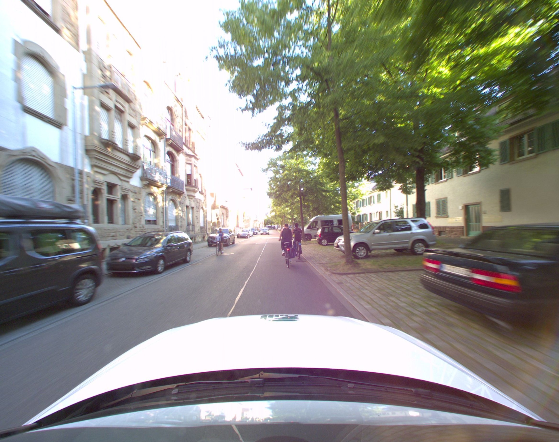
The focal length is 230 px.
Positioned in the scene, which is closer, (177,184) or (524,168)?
(524,168)

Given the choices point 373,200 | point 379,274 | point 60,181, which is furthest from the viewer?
point 373,200

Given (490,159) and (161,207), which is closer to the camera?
(490,159)

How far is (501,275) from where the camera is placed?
9.52 feet

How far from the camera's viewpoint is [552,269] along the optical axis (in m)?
2.84

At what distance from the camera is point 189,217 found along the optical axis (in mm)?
21902

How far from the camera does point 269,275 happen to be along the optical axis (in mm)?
7468

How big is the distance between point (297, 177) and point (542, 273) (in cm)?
1729

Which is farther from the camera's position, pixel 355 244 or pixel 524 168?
pixel 524 168

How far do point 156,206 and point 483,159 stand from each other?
19.2 metres

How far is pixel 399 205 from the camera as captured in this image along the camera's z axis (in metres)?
31.0

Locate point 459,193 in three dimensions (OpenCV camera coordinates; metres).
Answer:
(13.11, -1.95, 17.23)

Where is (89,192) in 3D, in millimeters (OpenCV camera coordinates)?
(-8305, -1214, 9993)

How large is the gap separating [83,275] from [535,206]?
62.9 ft

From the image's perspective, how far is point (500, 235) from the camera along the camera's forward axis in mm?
3699

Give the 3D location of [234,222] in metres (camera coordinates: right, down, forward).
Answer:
(-9.05, 0.25, 46.13)

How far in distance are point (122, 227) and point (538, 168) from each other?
71.4 feet

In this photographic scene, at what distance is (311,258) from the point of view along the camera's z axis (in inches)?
436

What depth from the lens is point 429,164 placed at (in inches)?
536

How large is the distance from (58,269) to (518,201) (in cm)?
1994

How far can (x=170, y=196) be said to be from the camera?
17.9 metres

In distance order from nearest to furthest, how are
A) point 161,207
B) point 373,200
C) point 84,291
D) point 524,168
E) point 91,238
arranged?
point 84,291 < point 91,238 < point 524,168 < point 161,207 < point 373,200

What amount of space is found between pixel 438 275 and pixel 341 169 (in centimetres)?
523
